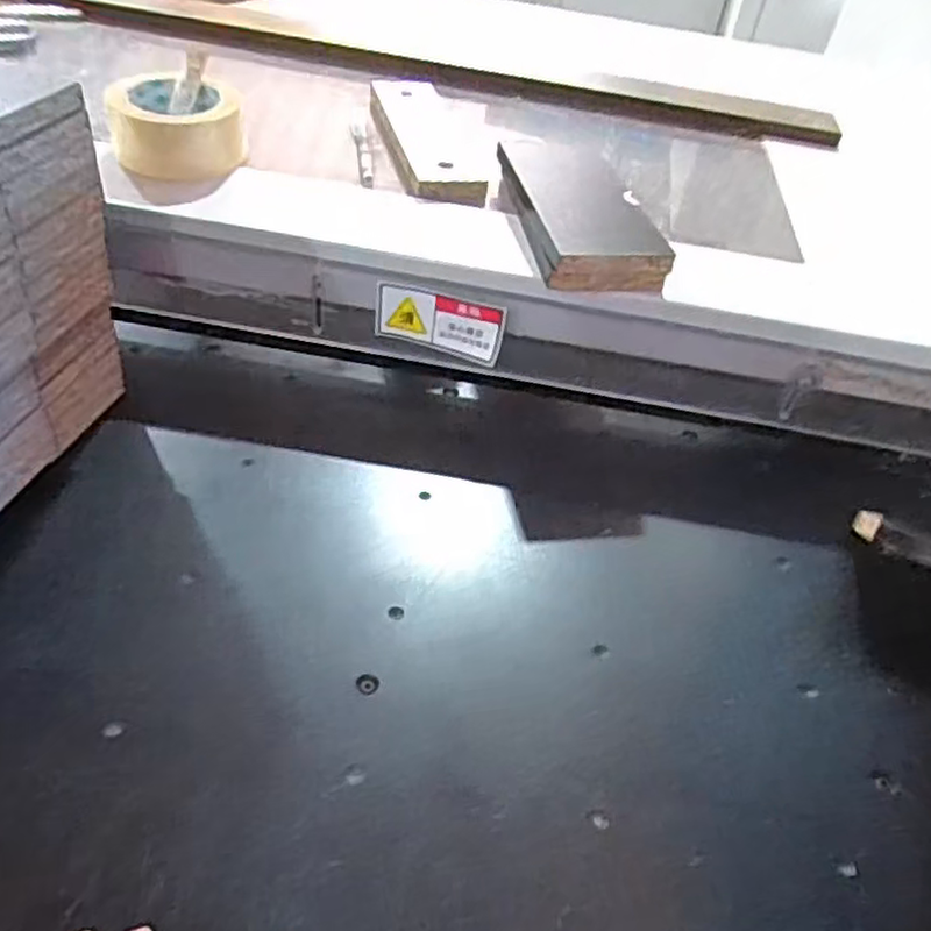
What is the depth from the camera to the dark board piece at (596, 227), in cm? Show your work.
Edges: (498, 144), (660, 292)
True span across the view ≈ 17.7 cm
Span in pixels = √((660 − 498)² + (292 − 144)²) = 219 px
Focal length ≈ 810 px
Distance from the camera = focal length × true span ÷ span in pixels = 810 × 17.7 ÷ 219 = 65.5 cm
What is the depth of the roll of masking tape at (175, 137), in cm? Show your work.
Edges: (108, 128), (245, 128)
True span across the view ≈ 11.3 cm
Span in pixels = 245 − 108 = 137 px
Distance from the camera = focal length × true span ÷ span in pixels = 810 × 11.3 ÷ 137 = 66.8 cm
